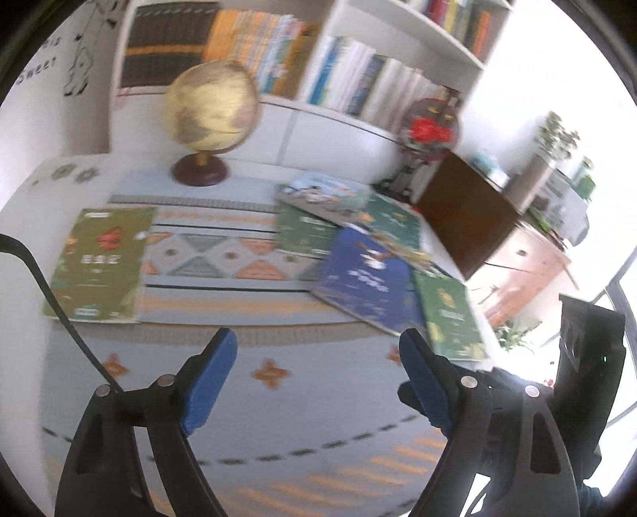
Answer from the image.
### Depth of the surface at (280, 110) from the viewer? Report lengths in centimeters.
51.6 cm

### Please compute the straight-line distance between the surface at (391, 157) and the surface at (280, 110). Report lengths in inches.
14.4 in

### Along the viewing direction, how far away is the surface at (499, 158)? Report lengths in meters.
0.724 m

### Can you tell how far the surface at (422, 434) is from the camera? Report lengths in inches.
10.3 in

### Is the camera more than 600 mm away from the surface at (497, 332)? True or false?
true

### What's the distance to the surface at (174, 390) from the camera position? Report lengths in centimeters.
6.2 cm

